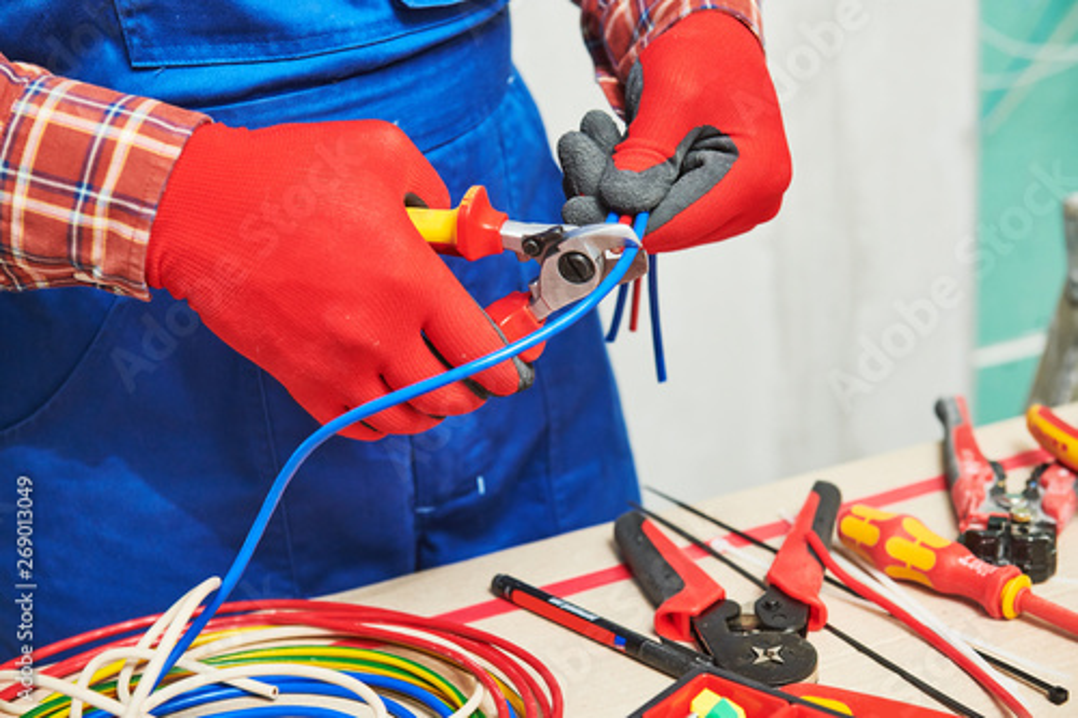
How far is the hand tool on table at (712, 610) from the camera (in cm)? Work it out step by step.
Edge pixels: (614, 545), (817, 663)
Real size ≈ 13.8 cm
Apparent size = √((817 - 614)² + (663 - 545)²) = 235 px
Focal length ≈ 1070 px
Depth = focal length × real size / apparent size = 1070 × 13.8 / 235 = 62.8 cm
